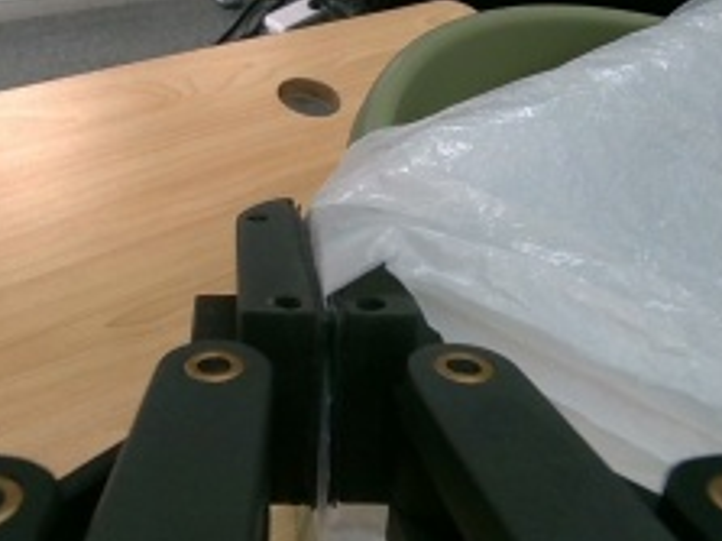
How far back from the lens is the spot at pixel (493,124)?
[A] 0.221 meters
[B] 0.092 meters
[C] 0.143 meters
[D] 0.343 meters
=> C
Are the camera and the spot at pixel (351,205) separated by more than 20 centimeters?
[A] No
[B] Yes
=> A
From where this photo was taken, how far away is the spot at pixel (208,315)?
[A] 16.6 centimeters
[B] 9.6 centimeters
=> B
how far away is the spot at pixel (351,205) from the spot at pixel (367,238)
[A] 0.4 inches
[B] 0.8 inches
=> A
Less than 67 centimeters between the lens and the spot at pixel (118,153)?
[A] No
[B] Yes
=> B
